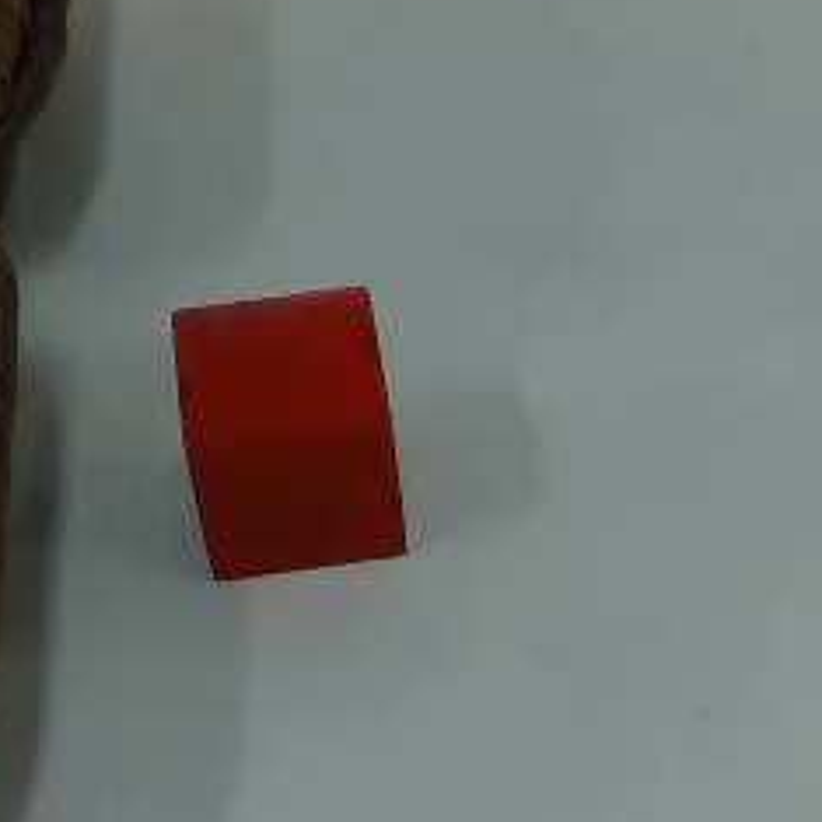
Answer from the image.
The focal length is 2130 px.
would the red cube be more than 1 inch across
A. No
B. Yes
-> B. Yes
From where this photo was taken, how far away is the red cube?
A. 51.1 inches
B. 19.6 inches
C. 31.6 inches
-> B. 19.6 inches
